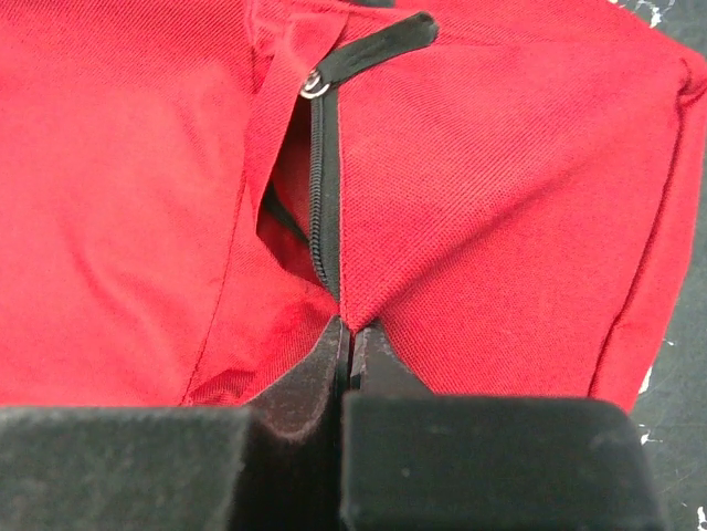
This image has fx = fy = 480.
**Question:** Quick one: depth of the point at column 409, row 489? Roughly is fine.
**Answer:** 0.03 metres.

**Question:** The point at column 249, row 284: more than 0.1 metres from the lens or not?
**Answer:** Yes.

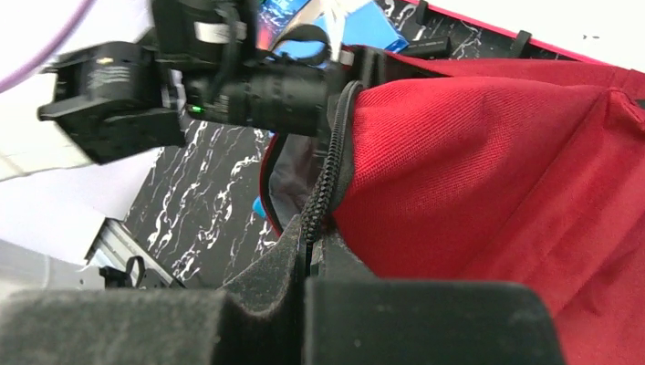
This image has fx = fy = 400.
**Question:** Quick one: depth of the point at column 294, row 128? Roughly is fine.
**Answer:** 0.32 metres.

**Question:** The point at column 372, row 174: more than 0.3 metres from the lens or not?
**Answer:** No.

